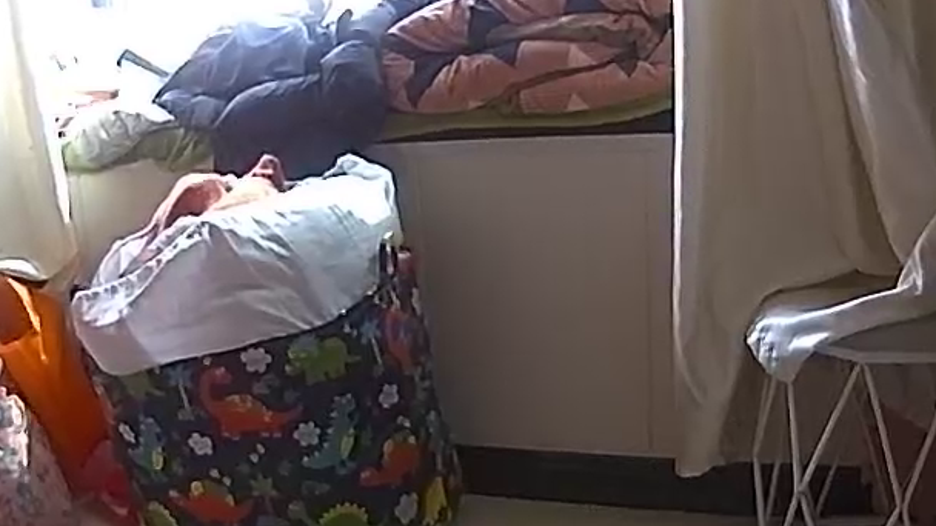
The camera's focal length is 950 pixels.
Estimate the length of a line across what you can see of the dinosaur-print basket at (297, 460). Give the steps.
Real size: about 48.8 cm
Edges: (140, 504), (438, 405)
Apparent size = sqrt((438 - 140)^2 + (504 - 405)^2) = 314 px
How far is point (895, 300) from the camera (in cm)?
99.7
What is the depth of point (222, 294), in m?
1.240
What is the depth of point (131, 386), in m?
1.343
